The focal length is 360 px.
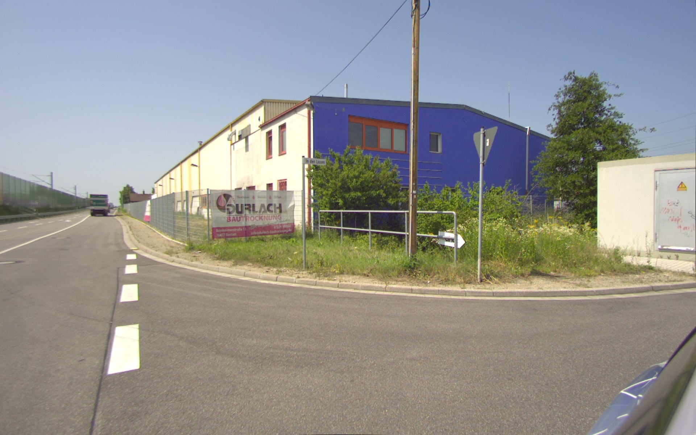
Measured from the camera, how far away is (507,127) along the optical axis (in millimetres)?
25223

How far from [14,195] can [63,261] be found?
66.2m

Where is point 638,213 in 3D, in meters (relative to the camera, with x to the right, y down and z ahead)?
(8.94, 0.00, 10.88)

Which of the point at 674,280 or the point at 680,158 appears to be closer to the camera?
the point at 674,280

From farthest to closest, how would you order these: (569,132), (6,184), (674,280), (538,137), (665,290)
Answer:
(6,184), (538,137), (569,132), (674,280), (665,290)

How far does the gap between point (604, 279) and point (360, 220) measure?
10.3 m

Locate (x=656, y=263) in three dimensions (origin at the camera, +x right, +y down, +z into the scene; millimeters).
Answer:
(8223, 1266, 9455)

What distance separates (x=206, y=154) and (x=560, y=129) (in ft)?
108

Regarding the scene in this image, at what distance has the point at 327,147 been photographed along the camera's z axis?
17417mm

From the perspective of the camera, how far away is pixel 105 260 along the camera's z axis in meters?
10.7

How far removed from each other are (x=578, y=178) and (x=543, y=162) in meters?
2.71

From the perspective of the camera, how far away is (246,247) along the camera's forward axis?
1153cm

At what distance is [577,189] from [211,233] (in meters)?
21.2

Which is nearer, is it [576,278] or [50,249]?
[576,278]

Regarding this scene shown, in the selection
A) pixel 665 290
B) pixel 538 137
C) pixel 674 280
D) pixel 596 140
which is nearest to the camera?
pixel 665 290

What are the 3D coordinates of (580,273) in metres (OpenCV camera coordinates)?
(5.33, 1.29, 8.08)

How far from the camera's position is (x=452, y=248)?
9008 mm

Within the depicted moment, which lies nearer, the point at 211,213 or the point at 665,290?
the point at 665,290

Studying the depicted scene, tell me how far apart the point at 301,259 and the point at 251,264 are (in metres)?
1.33

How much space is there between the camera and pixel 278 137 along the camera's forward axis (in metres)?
21.0

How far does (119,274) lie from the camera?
8348 millimetres

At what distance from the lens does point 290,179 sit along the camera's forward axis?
64.3 feet

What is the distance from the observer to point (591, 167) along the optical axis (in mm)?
21510
